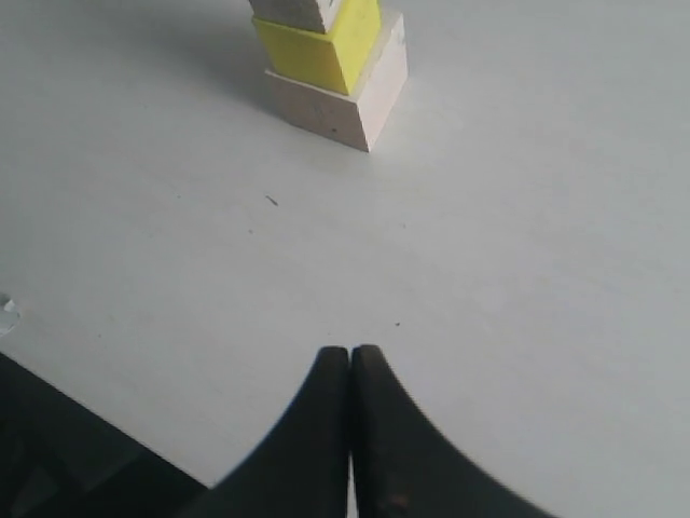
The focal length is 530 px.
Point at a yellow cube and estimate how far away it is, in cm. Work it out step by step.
Location: (329, 59)
Endpoints: (270, 61), (374, 42)
Apparent span = sqrt((374 - 270)**2 + (61 - 42)**2) = 106 px
True span ~ 7.5 cm
Distance from the camera = focal length * true span / apparent span = 530 * 7.5 / 106 = 37.5 cm
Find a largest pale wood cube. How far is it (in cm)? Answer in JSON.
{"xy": [350, 119], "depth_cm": 40.9}
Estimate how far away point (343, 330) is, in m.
0.41
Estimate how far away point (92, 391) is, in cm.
43.4
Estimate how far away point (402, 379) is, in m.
0.39
